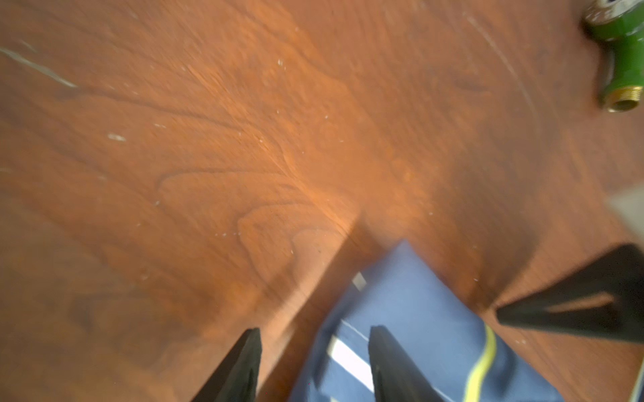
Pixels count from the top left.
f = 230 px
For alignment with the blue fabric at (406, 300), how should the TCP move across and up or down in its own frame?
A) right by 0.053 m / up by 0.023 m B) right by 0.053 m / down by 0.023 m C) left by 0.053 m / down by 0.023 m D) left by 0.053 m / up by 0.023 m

B) right by 0.053 m / down by 0.023 m

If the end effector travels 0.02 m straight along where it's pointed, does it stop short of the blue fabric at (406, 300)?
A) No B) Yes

B) Yes

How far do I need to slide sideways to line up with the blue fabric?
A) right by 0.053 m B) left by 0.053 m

A) right by 0.053 m

